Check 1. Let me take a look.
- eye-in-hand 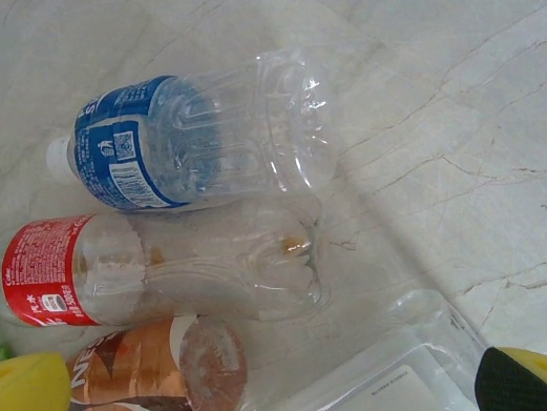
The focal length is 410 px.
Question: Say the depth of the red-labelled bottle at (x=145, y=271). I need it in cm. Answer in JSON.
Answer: {"value_cm": 20.4}

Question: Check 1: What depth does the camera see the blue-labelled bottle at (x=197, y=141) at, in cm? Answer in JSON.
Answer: {"value_cm": 17.2}

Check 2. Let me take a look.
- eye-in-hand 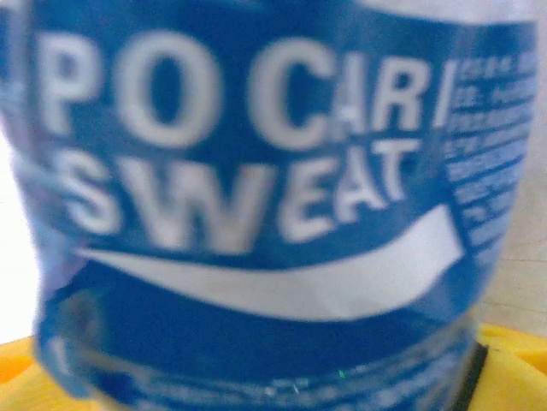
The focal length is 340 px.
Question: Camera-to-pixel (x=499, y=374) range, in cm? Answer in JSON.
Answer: {"value_cm": 6.6}

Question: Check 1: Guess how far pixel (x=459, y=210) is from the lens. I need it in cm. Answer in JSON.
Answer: {"value_cm": 20.6}

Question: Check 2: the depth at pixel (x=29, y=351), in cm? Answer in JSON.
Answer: {"value_cm": 7.3}

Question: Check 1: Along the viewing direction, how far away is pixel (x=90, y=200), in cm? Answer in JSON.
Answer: {"value_cm": 26.5}

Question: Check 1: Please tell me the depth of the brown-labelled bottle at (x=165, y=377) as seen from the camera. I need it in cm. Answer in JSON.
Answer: {"value_cm": 18.4}

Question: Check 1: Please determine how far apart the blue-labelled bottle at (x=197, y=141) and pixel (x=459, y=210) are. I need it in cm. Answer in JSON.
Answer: {"value_cm": 13.2}

